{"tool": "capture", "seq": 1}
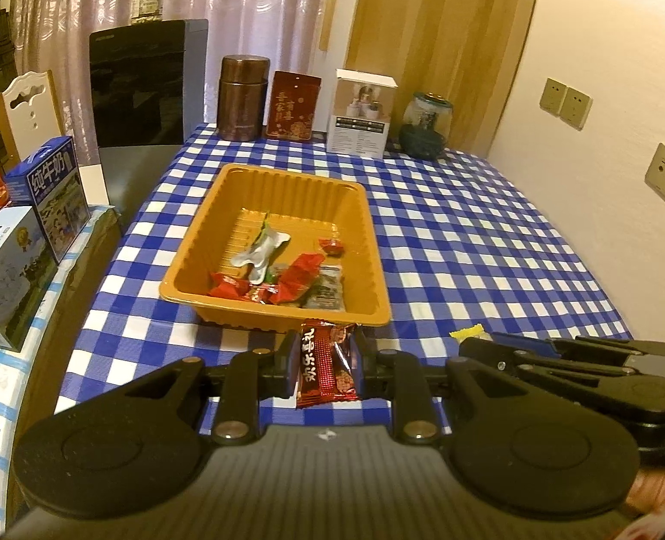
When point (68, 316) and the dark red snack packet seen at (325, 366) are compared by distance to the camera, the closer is the dark red snack packet seen at (325, 366).
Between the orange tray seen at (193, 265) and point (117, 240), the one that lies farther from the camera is point (117, 240).
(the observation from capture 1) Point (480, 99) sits 775 millimeters from the camera.
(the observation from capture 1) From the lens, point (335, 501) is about 43 millimeters away.
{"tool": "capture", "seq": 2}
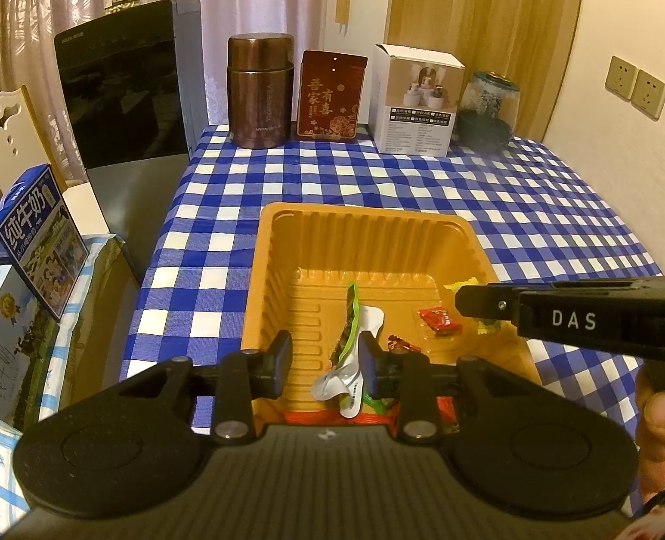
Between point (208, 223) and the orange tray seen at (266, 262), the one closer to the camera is the orange tray seen at (266, 262).
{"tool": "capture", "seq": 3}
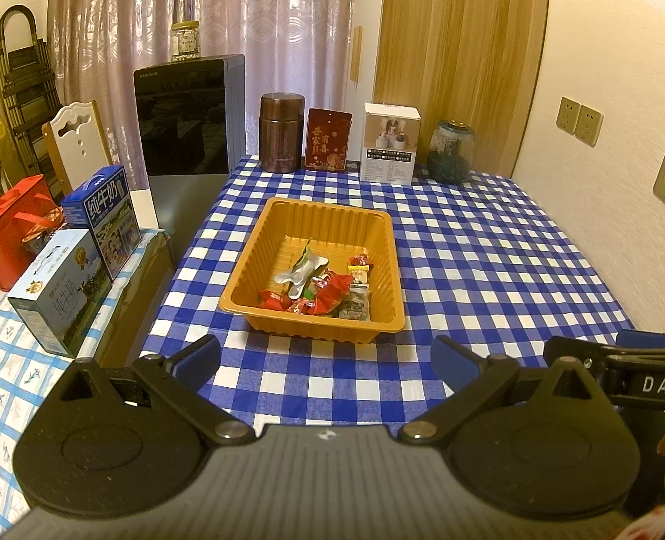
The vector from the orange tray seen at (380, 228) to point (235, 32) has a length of 1472 millimeters.
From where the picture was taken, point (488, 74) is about 720 millimeters away.
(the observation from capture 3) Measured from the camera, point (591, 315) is 467 millimeters away.
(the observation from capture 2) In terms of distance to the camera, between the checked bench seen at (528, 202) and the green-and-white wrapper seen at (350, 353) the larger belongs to the checked bench.
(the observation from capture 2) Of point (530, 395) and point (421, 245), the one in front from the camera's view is point (530, 395).
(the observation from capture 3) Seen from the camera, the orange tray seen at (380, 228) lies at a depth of 543 millimeters.
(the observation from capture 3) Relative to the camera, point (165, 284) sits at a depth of 1107 millimeters.
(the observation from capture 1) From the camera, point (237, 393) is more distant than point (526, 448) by 27 millimeters.
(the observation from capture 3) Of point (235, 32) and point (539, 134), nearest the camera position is point (539, 134).
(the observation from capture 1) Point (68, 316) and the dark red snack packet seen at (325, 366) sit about 853 millimeters from each other.
